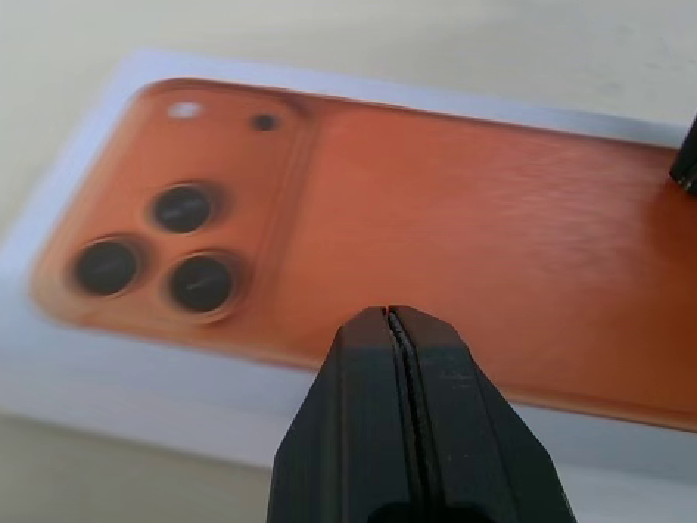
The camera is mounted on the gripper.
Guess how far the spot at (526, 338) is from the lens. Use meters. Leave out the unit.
0.100

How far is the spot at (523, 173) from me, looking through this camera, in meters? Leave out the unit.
0.126

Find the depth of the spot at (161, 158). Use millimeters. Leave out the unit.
121

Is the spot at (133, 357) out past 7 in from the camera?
no

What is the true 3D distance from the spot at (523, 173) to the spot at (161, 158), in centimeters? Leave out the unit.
7.7

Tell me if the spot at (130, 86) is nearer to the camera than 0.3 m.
yes

